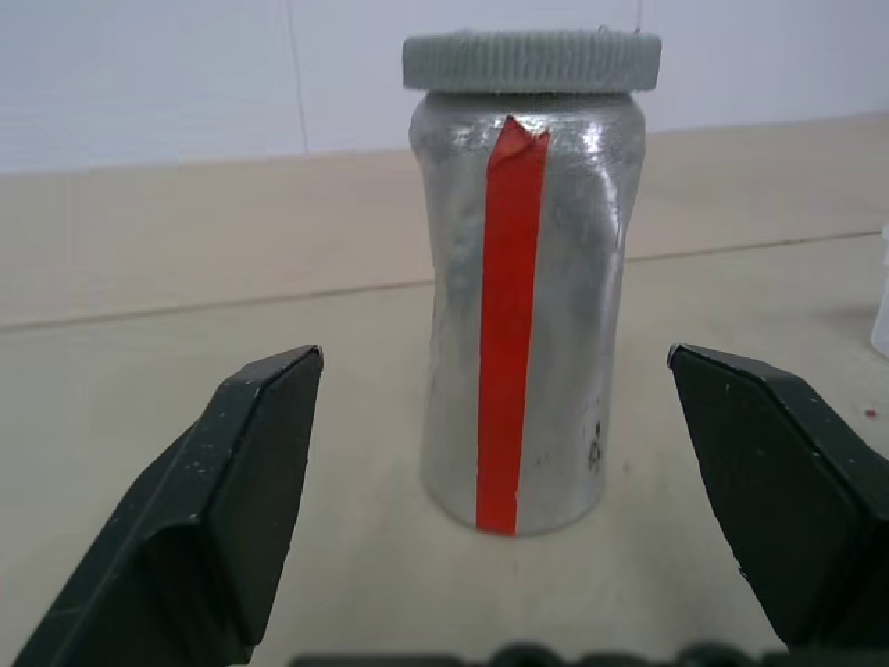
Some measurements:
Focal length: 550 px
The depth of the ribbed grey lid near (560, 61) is 0.09 m.
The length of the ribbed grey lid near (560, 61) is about 0.04 m.
